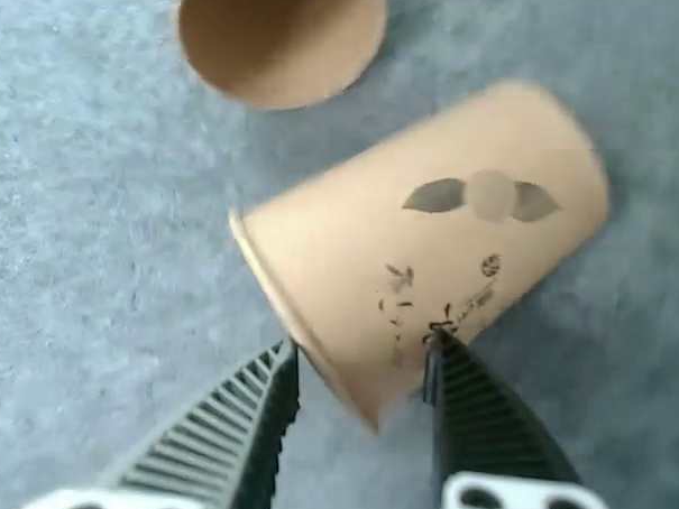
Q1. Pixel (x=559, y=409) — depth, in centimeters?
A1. 16.1 cm

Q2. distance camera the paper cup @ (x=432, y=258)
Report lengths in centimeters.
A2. 13.2 cm

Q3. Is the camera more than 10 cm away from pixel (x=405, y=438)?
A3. yes

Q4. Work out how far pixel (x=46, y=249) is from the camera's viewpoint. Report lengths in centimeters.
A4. 18.5 cm

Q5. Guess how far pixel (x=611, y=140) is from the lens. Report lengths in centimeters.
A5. 16.4 cm

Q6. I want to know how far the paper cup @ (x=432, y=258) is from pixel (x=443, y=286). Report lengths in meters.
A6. 0.008 m

